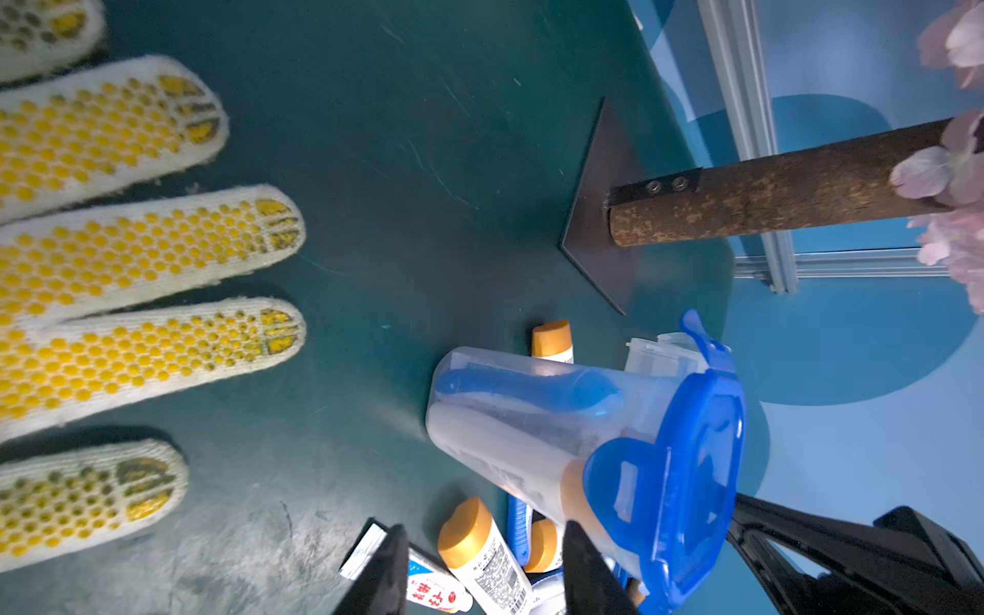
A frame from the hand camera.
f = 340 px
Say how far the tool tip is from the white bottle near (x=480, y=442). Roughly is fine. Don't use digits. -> eighty-one millimetres
